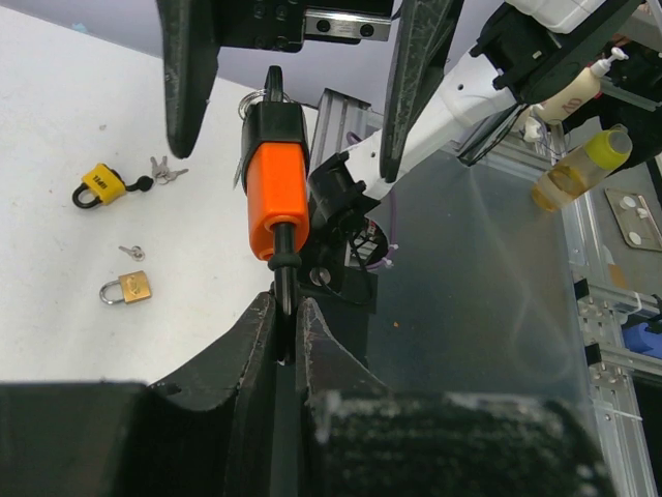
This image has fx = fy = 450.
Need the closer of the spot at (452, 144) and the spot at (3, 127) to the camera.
The spot at (3, 127) is in front.
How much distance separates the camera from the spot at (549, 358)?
About 71.9 cm.
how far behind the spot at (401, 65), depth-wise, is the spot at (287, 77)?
The spot at (287, 77) is farther by 66.4 cm.
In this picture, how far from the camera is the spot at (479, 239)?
Its depth is about 79.4 cm.
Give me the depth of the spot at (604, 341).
I'd say 76.2 cm.
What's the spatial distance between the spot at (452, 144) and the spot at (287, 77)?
About 34.0 cm apart.
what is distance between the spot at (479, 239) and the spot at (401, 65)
It's about 68.5 cm.
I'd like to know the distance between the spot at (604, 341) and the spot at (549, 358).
About 11.9 cm, straight-line.
